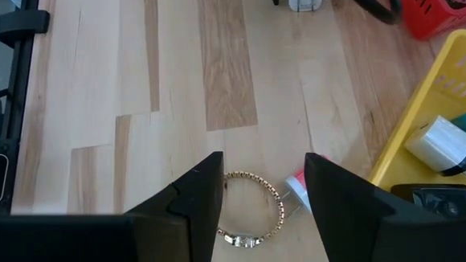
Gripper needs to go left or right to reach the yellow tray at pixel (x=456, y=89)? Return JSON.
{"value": "right"}
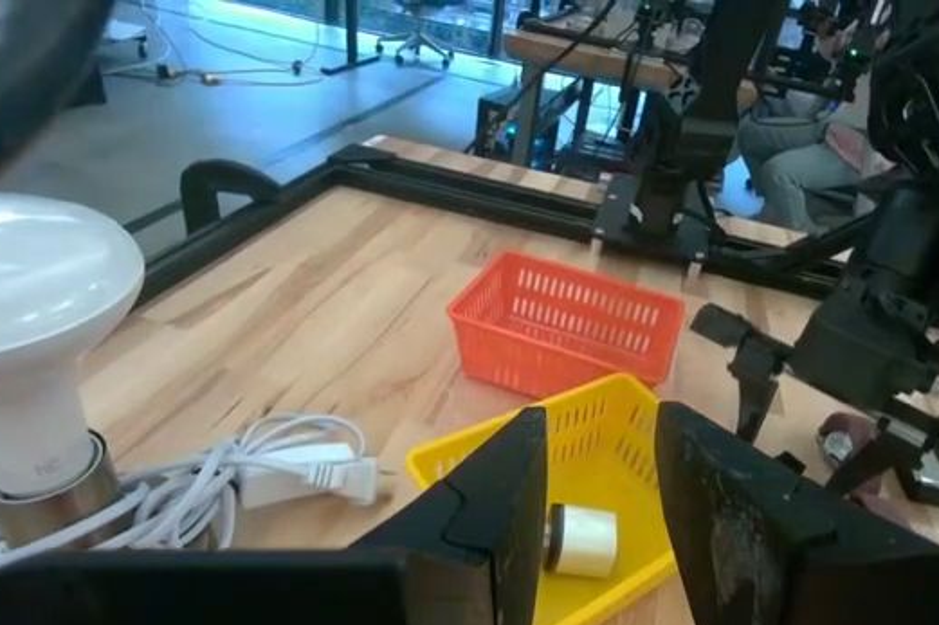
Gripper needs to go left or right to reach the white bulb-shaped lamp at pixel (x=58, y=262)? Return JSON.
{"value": "left"}
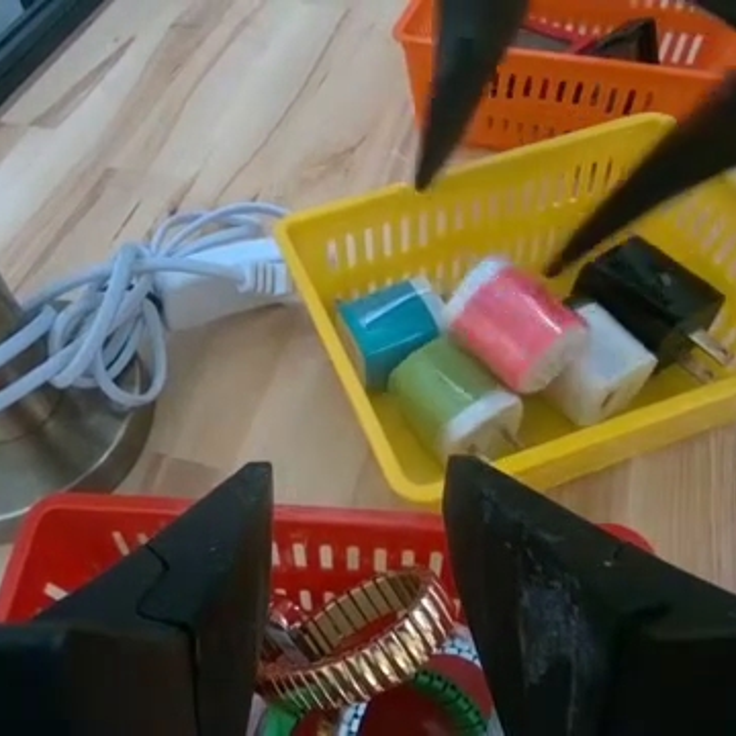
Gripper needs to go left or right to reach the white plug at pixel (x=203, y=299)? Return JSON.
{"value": "left"}
